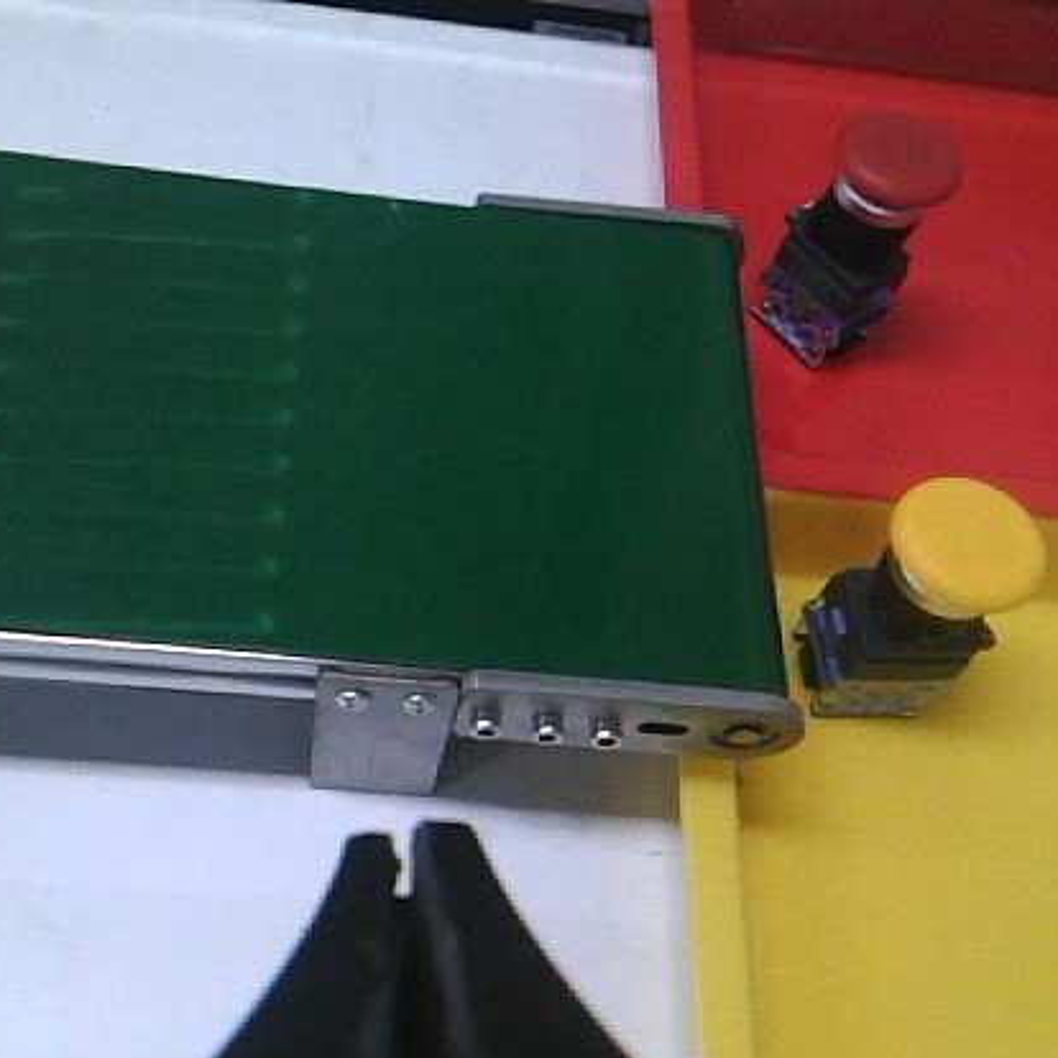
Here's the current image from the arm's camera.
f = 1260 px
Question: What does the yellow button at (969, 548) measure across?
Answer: It's about 3.7 centimeters across.

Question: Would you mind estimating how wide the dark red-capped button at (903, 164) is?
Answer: roughly 3.6 centimeters

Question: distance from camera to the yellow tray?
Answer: 32.2 centimeters from the camera.

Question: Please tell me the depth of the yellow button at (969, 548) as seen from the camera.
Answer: Somewhere near 30.5 centimeters.

